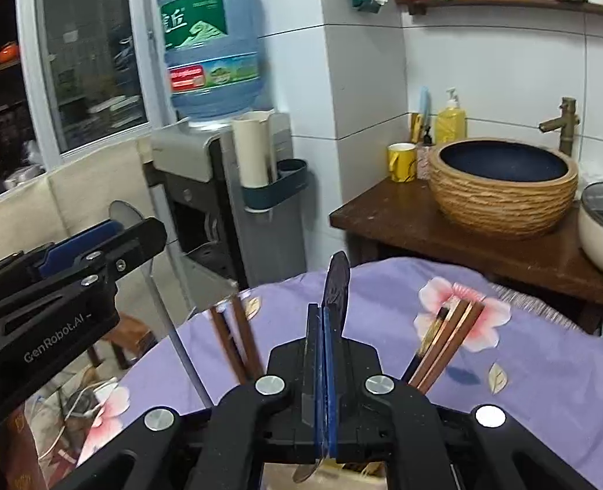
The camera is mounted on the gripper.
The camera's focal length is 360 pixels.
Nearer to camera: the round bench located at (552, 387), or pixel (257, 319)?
Closer: the round bench located at (552, 387)
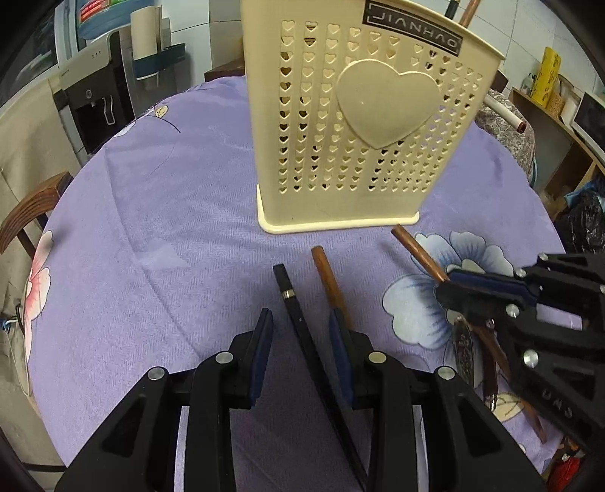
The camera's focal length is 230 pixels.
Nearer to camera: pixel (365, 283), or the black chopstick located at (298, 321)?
Closer: the black chopstick located at (298, 321)
